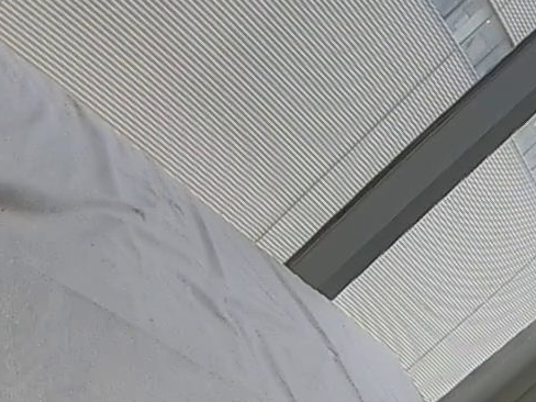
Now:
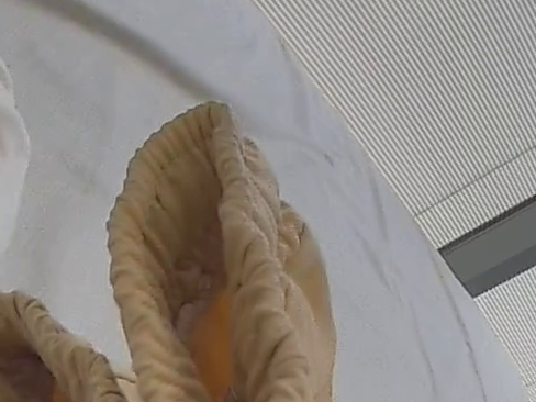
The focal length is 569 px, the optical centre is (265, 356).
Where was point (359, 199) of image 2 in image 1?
[186, 238]
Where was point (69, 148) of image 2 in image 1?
out of view
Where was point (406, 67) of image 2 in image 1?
[214, 90]
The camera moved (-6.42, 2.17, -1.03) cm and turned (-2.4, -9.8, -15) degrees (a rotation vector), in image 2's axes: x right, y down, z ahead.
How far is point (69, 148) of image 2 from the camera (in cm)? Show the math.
In image 1: out of view, so can't triangulate
Depth ~ 29.5 cm
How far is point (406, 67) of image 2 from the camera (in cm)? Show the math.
In image 1: (214, 90)
Lens distortion: too large to triangulate
Depth ~ 113.4 cm
